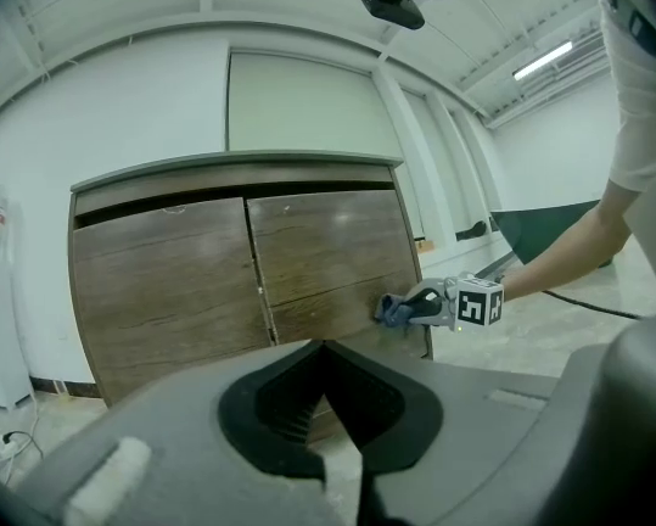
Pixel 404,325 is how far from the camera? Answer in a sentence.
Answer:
In camera coordinates, pixel 404,325 has a depth of 42.4 centimeters.
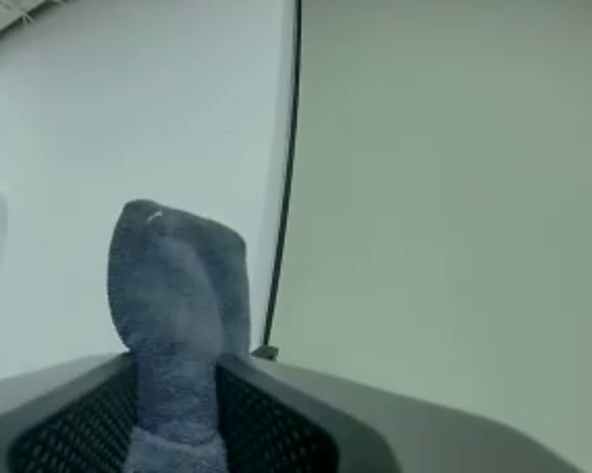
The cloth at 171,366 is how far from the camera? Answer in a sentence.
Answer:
In camera coordinates, the cloth at 171,366 has a depth of 9.4 centimeters.
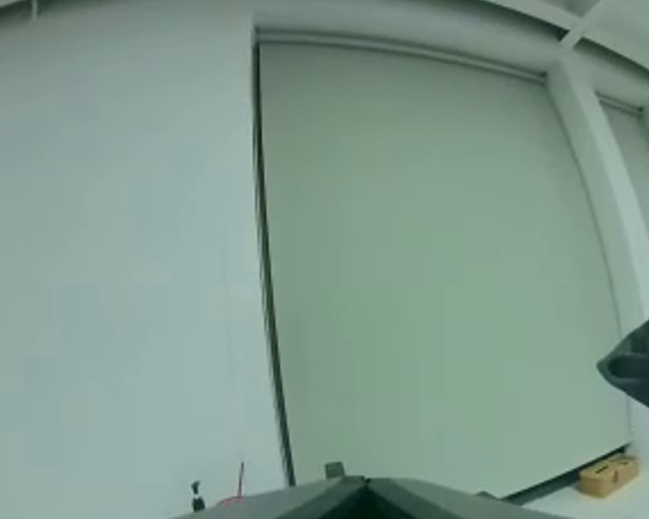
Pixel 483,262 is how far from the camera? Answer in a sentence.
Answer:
In camera coordinates, pixel 483,262 has a depth of 122.6 centimeters.
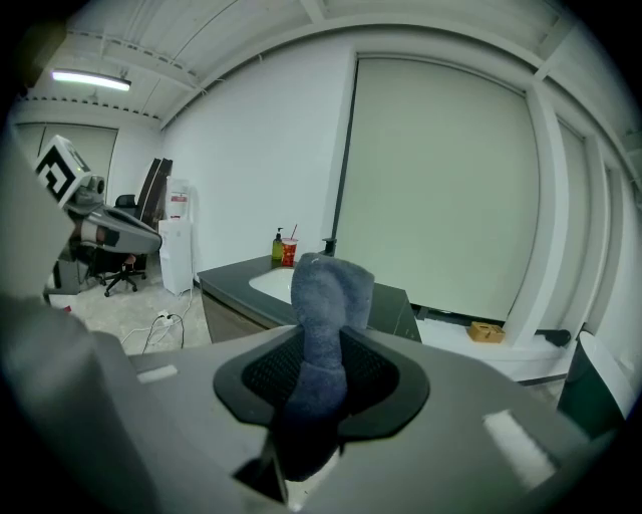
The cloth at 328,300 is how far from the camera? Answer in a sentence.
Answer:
In camera coordinates, the cloth at 328,300 has a depth of 10.4 centimeters.
